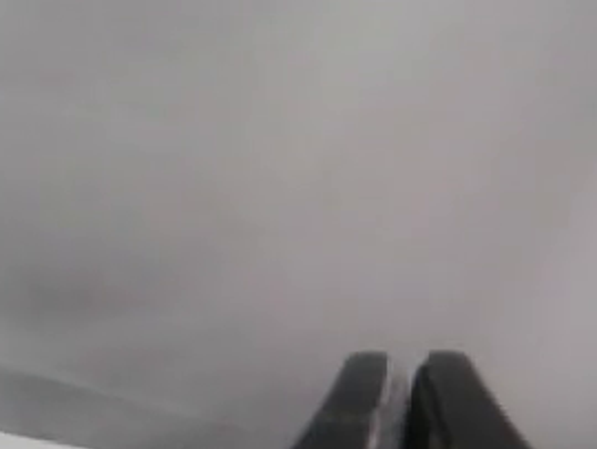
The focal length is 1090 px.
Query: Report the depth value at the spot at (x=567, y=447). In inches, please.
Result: 31.4 inches
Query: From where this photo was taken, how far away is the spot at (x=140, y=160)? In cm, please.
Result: 85.6 centimeters
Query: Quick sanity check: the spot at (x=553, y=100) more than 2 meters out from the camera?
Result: No
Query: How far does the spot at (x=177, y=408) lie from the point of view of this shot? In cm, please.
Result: 90.8 centimeters
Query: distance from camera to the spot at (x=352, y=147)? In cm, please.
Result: 79.8 centimeters
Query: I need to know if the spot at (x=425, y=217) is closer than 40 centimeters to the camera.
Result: No
